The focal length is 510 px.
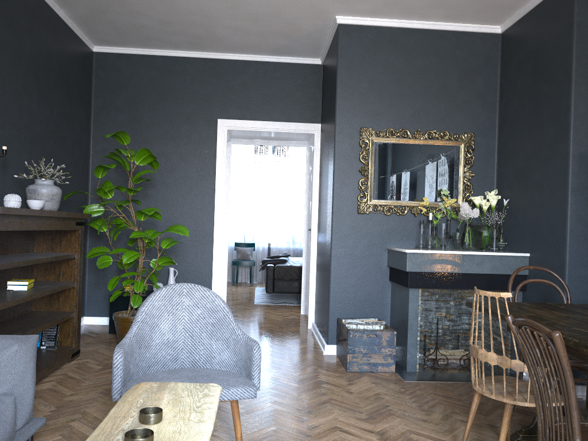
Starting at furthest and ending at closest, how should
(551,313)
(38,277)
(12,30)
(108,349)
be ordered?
(108,349), (38,277), (12,30), (551,313)

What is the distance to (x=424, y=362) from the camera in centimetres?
419

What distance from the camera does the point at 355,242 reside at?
4.56m

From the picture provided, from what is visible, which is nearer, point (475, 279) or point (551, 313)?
point (551, 313)

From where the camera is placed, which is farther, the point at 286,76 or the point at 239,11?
the point at 286,76

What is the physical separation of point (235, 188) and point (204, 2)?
590 cm

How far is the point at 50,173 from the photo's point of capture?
3822 mm

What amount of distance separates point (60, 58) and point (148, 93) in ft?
3.49

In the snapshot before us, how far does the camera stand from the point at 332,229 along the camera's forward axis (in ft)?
14.9

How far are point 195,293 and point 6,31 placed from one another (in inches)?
102

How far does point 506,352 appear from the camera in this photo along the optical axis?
13.5ft

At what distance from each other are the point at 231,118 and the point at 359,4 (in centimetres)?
195

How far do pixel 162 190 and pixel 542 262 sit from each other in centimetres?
380

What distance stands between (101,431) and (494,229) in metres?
3.63

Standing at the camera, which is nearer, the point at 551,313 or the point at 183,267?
the point at 551,313

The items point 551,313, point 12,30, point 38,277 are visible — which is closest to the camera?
point 551,313

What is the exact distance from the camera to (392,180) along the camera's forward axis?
4.56m

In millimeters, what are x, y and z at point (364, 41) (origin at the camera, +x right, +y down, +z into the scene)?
(630, -1675, 4560)

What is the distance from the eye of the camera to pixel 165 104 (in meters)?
5.57

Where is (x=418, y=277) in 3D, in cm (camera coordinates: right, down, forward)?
(98, 39, 400)

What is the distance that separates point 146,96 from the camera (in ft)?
18.2

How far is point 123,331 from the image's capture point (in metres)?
4.35

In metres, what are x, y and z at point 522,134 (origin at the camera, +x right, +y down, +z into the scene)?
(1.89, -0.78, 4.20)
